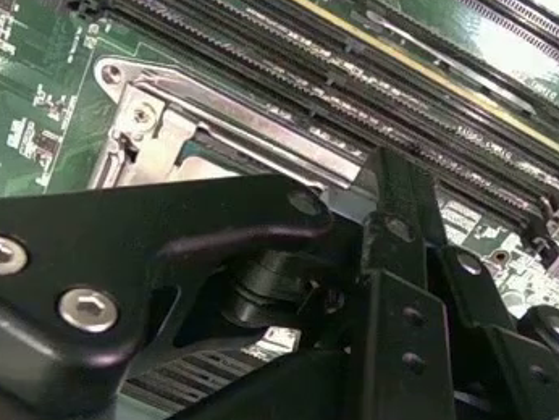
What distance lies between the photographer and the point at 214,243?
98mm

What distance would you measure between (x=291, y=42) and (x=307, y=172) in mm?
37

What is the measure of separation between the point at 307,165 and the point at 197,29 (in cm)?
4.8

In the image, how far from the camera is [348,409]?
77 millimetres

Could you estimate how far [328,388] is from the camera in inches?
3.31

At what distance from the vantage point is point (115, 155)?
191mm

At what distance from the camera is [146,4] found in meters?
0.174

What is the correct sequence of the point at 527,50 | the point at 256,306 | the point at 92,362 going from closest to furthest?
1. the point at 92,362
2. the point at 256,306
3. the point at 527,50

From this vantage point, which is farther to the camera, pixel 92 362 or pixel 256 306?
pixel 256 306

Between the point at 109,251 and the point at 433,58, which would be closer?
the point at 109,251

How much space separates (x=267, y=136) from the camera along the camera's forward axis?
18.5 cm

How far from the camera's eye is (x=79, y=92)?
0.189 m

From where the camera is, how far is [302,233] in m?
0.110

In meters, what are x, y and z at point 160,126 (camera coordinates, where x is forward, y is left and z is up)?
(0.185, 0.033, 0.023)

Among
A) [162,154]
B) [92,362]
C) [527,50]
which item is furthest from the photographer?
[162,154]

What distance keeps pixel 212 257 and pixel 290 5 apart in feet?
0.297

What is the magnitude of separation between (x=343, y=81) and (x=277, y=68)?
1.8 cm

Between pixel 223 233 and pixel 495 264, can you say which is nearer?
pixel 223 233

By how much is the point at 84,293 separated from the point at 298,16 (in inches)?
4.38

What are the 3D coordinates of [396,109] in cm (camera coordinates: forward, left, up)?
(17.4, -3.2, 2.8)

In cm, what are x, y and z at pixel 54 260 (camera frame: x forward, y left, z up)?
(8.0, 2.7, -0.6)

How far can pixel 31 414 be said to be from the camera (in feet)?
0.239

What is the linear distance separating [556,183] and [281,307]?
10.2cm
